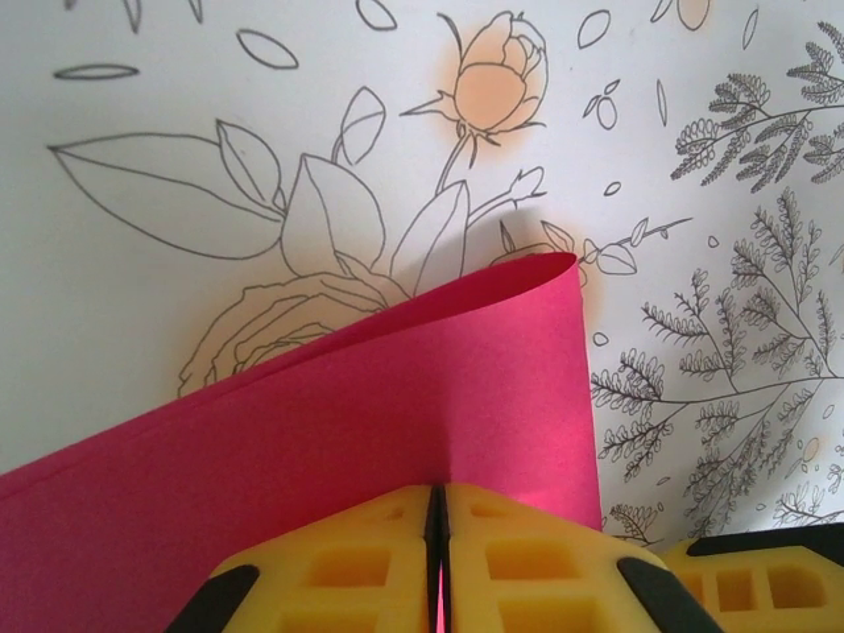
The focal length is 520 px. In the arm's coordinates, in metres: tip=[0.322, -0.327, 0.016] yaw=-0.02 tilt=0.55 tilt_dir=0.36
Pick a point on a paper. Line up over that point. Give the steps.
Paper: pixel (397, 409)
Where the gripper would land: (435, 504)
Error right in the picture: about -0.008 m
Error up in the picture: about 0.022 m
Picture right, in the arm's axes = (cos(yaw), sin(yaw)) = (cos(-0.02), sin(-0.02)) = (1.000, -0.020)
Picture up, in the arm's axes = (-sin(yaw), cos(yaw)) = (0.020, 1.000)
Move = error right * picture right + error up * picture up = -0.008 * (1.000, -0.020) + 0.022 * (0.020, 1.000) = (-0.008, 0.022) m
Goal = tip + move = (0.322, -0.327) + (-0.008, 0.022) = (0.314, -0.305) m
Length of the move = sqrt((-0.008)^2 + 0.022^2) = 0.023 m
Already lined up (within 0.02 m)? 0.023 >= 0.02, so no
